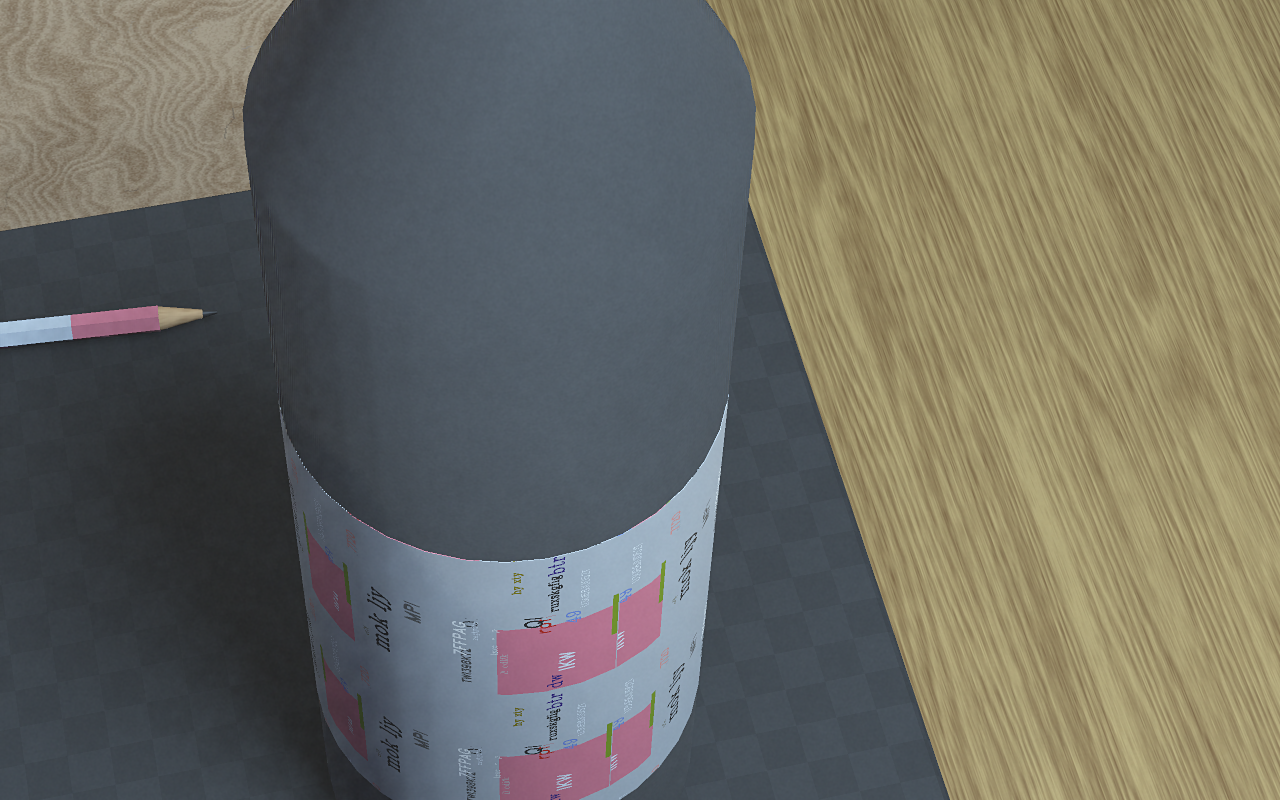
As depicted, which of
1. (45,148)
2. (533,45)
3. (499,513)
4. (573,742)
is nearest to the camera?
(533,45)

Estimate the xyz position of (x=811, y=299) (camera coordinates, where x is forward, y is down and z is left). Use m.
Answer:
(1.609, -0.059, -0.101)

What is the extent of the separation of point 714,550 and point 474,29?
0.953ft

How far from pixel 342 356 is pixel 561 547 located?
0.063m

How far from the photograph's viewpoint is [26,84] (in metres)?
1.151

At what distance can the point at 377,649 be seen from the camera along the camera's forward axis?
551 millimetres

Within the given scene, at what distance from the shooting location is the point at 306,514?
21.12 inches

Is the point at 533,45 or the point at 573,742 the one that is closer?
the point at 533,45

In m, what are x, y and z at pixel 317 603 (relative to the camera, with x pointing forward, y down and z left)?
(0.565, 0.042, 0.067)

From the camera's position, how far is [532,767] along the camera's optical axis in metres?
0.578

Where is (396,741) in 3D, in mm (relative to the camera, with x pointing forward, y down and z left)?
(581, 72, 52)

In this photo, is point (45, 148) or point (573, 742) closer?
point (573, 742)

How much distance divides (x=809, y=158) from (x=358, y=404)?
1211 millimetres

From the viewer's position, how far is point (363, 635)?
550mm

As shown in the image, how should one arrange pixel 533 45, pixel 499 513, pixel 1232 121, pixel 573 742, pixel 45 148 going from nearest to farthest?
pixel 533 45 < pixel 499 513 < pixel 573 742 < pixel 45 148 < pixel 1232 121

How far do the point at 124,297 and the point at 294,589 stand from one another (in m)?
0.103

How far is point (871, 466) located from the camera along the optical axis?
1.544m

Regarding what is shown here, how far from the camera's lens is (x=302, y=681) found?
2.191ft

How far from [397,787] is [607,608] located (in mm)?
93

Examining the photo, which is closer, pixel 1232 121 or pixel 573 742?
pixel 573 742

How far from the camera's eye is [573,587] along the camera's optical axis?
1.708ft

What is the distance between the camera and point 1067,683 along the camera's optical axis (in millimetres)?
1469

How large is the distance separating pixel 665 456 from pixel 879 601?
0.648 ft
